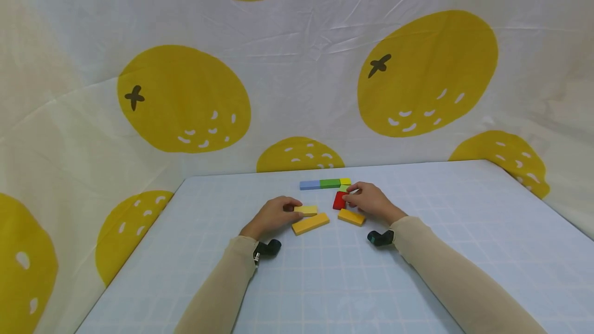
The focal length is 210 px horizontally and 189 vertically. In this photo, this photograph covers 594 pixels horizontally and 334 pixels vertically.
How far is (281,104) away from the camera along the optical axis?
0.593 metres

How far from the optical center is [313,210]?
563mm

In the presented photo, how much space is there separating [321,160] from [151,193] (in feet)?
1.671

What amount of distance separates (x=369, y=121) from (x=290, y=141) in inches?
9.67

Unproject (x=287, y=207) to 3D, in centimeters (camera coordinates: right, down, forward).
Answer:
(-2.8, 12.3, 57.0)

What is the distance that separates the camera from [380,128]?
63.4cm

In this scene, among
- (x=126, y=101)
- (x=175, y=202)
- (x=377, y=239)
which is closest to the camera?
(x=377, y=239)

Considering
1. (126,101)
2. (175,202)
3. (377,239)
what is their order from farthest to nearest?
(175,202) > (126,101) > (377,239)

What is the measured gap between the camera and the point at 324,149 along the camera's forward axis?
693mm

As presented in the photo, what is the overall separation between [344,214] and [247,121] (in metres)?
0.399

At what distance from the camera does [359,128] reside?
2.102 ft

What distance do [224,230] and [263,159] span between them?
0.281 metres

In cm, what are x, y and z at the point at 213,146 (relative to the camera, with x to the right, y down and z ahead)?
(-27.3, -6.9, 69.1)

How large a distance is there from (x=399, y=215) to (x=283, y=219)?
0.830ft

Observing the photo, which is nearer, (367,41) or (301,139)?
(367,41)

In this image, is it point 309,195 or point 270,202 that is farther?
point 309,195

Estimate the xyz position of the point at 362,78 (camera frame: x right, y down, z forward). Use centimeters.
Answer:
(16.3, -24.8, 54.4)

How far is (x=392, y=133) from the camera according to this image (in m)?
0.644

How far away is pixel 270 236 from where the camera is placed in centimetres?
48.0

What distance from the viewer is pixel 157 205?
0.605 m

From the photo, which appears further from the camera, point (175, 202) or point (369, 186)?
point (175, 202)

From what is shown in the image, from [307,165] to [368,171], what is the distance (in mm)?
202

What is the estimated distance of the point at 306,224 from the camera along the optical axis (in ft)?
1.735
